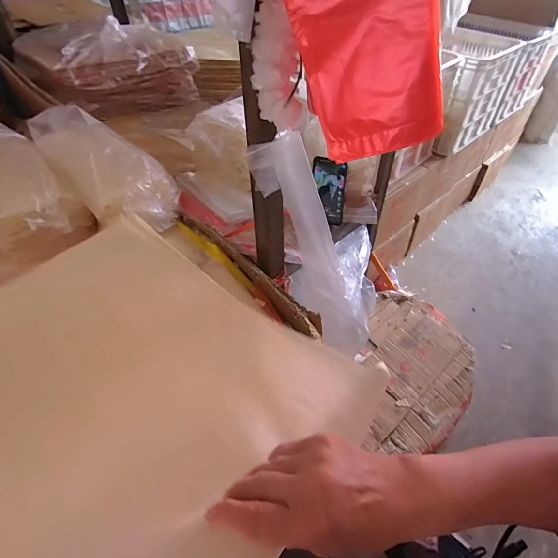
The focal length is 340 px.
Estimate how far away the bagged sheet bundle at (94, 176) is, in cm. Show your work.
Edge pixels: (56, 107), (163, 231)
Actual size across the line of sight ≈ 30.5 cm
Size in pixels = √((163 − 56)² + (231 − 107)²) = 164 px
Depth = focal length × actual size / size in pixels = 340 × 30.5 / 164 = 63.2 cm
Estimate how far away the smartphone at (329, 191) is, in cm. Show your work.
Edge pixels: (334, 161), (328, 224)
Actual size across the line of sight ≈ 13.7 cm
Size in pixels = √((334 − 328)² + (224 − 161)²) = 63 px
Depth = focal length × actual size / size in pixels = 340 × 13.7 / 63 = 73.9 cm
